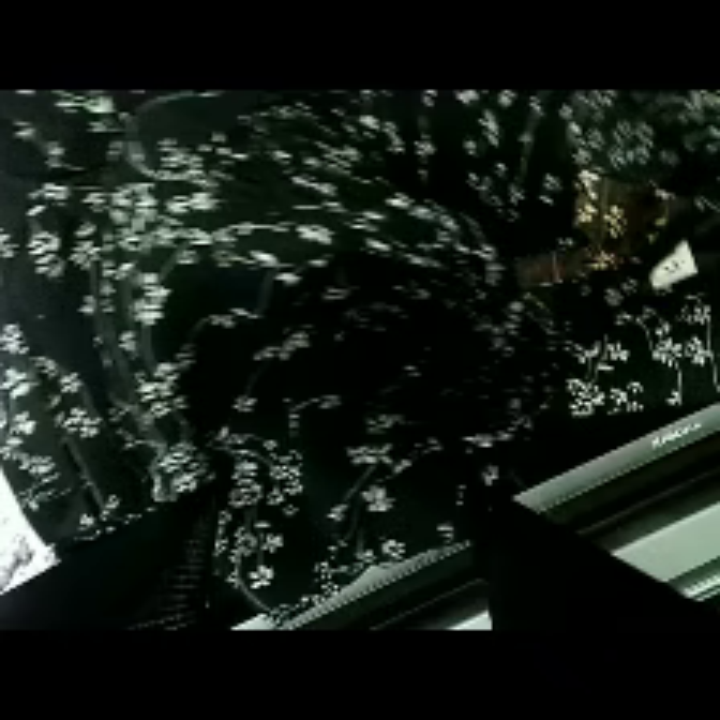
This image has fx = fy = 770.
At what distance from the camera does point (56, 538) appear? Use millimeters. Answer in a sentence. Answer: I'd say 280 mm.
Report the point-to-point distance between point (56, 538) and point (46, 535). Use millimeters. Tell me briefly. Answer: Approximately 4 mm.
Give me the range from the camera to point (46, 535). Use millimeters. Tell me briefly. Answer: Estimated at 280 mm.
